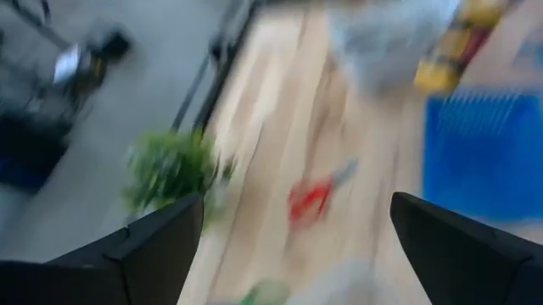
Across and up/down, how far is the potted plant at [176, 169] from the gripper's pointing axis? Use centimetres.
Move the gripper 13.7 centimetres to the left and 8.3 centimetres down.

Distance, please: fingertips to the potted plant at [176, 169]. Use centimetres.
About 28.0 centimetres from the potted plant at [176, 169].

